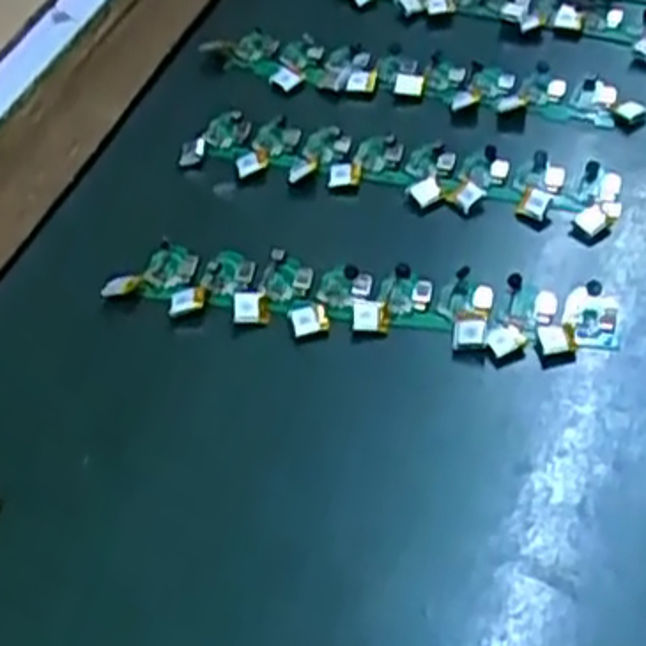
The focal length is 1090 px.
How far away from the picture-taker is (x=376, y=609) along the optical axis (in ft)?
1.34

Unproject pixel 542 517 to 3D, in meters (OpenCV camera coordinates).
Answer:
(0.085, 0.076, 0.420)

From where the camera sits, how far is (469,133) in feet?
1.94

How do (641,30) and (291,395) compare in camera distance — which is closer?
(291,395)

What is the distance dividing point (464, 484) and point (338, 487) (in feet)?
0.17

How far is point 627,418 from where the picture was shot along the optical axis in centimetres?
44.6

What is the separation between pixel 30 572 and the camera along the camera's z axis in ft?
1.40

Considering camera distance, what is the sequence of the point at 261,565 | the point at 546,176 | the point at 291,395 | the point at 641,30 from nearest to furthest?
the point at 261,565 → the point at 291,395 → the point at 546,176 → the point at 641,30

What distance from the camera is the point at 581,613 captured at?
389mm

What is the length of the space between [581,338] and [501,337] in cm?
3.5

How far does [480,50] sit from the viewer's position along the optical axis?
633 mm

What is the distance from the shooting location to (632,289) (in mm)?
494

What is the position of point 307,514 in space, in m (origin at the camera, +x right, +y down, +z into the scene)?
(-0.006, 0.077, 0.441)

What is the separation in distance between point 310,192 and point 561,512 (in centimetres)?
22.5

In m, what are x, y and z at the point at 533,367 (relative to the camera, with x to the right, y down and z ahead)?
(0.092, 0.019, 0.470)

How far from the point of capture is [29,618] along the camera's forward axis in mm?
412

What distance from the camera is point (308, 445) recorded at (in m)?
0.46

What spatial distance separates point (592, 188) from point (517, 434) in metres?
0.15

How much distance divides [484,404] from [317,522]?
8.6 centimetres

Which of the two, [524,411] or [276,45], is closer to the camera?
[524,411]

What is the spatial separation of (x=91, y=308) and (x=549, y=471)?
0.23 m

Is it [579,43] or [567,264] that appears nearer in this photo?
[567,264]

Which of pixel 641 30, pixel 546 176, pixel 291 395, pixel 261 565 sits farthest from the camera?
pixel 641 30
